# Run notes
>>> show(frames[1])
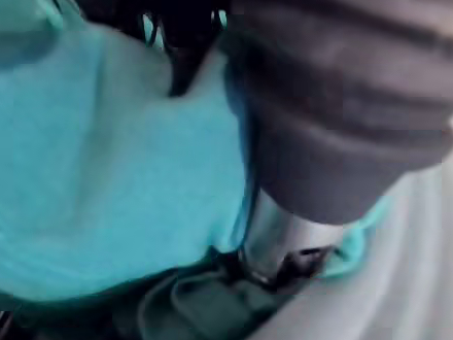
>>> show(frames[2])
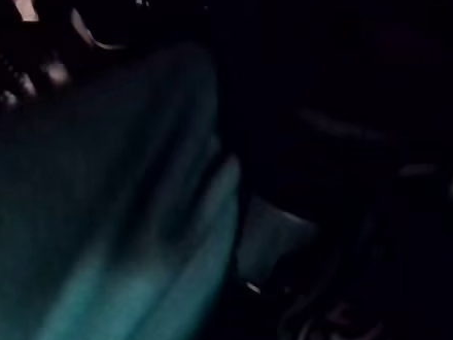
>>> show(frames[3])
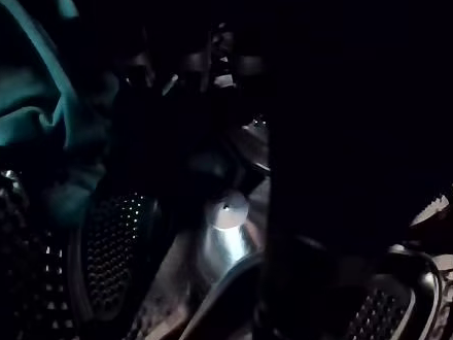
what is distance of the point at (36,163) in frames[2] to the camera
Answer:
About 0.048 m
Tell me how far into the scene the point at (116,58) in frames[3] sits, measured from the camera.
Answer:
About 0.145 m
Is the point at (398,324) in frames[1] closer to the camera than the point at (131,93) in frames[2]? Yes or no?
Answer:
No
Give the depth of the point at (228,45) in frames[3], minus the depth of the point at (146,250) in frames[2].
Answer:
0.054 m
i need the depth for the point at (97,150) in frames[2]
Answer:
About 0.055 m
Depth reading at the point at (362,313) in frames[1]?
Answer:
About 0.088 m
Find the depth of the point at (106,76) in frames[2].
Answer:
About 0.061 m
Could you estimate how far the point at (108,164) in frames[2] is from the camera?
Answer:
About 0.056 m
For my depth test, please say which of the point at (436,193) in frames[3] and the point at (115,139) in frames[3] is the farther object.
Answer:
The point at (115,139) in frames[3]
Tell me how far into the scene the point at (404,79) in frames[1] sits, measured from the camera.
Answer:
About 0.092 m
